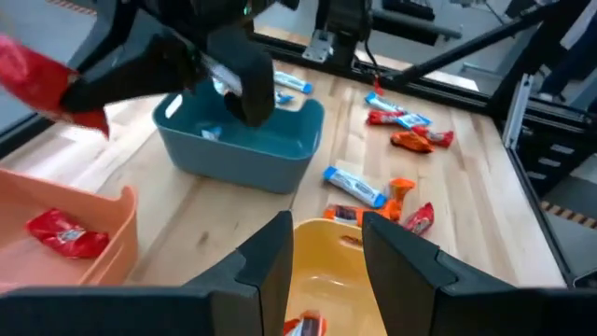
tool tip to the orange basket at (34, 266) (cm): 32.3
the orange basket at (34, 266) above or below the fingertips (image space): below
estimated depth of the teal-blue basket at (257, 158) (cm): 34.6
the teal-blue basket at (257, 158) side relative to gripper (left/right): left
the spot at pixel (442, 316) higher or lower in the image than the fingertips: lower
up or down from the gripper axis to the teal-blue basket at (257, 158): down
